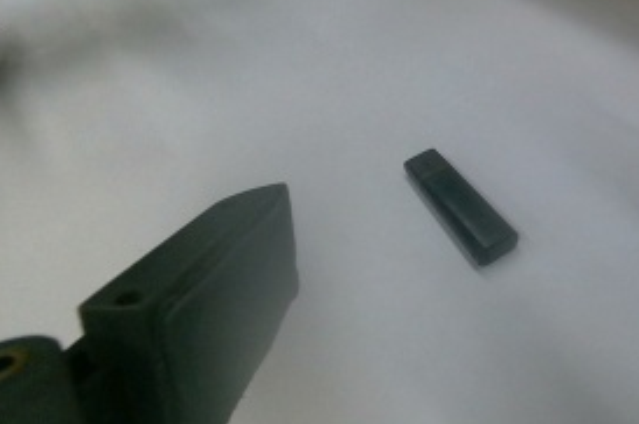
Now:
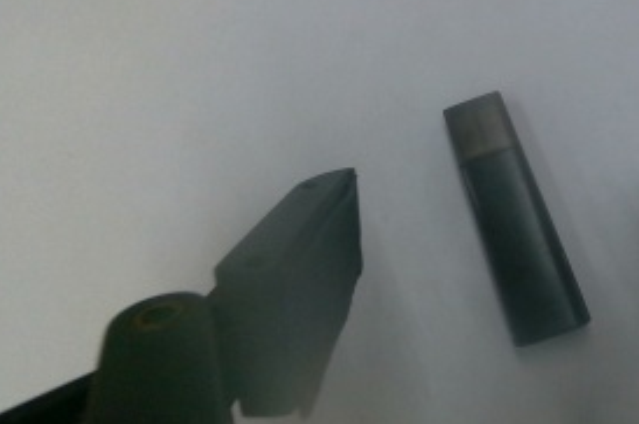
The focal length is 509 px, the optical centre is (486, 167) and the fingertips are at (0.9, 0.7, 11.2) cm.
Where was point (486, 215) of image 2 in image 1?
[441, 203]
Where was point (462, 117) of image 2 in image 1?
[415, 162]
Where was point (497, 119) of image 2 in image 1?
[436, 158]
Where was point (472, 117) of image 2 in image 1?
[421, 161]
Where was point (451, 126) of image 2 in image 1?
[409, 169]
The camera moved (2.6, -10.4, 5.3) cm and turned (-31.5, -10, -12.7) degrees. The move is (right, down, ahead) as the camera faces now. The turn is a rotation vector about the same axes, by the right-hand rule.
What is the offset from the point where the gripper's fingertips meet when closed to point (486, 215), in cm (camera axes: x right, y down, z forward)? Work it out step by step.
In image 1: (441, 203)
Lens distortion: small
Without the rotation = (441, 203) rotated by (31.5, 10, 12.7) degrees = (559, -98)
Parallax in y = -98 − 215 = -313 px
Pixels from centre = -98 − 167 = -265 px
Depth = (focal length × move down − pixels from centre × move ahead) / parallax = (509 × (-10.4) − (-265) × 5.3) / (-313) = (-5293.6 − (-1404.5)) / (-313) = -3889.1 / (-313) = 12.4 cm
Right of the camera = (x − centre x) × depth / focal length = (486 − 486) × 12.4 / 509 = 0.0 cm
Down from the camera = (y − centre y) × depth / focal length = (215 − 167) × 12.4 / 509 = 1.2 cm
Offset = (right, down, depth) − fingertips = (0.0, 1.2, 12.4) − (0.9, 0.7, 11.2) = (-0.9, 0.5, 1.2) cm
Is that point where the fingertips would close? maybe
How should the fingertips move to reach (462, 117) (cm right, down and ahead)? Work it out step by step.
In image 1: (415, 162)
Lens distortion: small
Without the rotation = (415, 162) rotated by (31.5, 10, 12.7) degrees = (540, -157)
Parallax in y = -157 − 117 = -274 px
Pixels from centre = -157 − 167 = -324 px
Depth = (focal length × move down − pixels from centre × move ahead) / parallax = (509 × (-10.4) − (-324) × 5.3) / (-274) = (-5293.6 − (-1717.2)) / (-274) = -3576.4 / (-274) = 13.1 cm
Right of the camera = (x − centre x) × depth / focal length = (462 − 486) × 13.1 / 509 = -0.6 cm
Down from the camera = (y − centre y) × depth / focal length = (117 − 167) × 13.1 / 509 = -1.3 cm
Offset = (right, down, depth) − fingertips = (-0.6, -1.3, 13.1) − (0.9, 0.7, 11.2) = (-1.5, -2.0, 1.9) cm
Is that point where the fingertips would close? no
